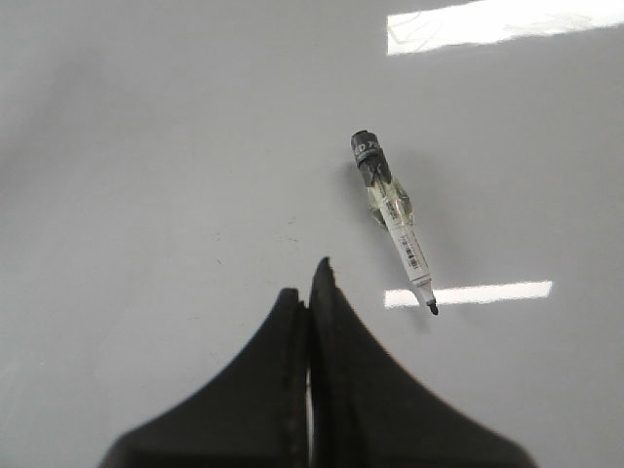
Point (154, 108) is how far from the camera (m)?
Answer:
Around 0.392 meters.
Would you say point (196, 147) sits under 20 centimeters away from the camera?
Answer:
No.
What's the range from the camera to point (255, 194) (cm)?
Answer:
Around 36.7 centimeters.
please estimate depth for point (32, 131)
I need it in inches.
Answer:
Around 15.5 inches.
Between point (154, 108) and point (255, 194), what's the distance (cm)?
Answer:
Around 11.4 centimeters.
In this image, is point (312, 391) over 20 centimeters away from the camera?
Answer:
No.
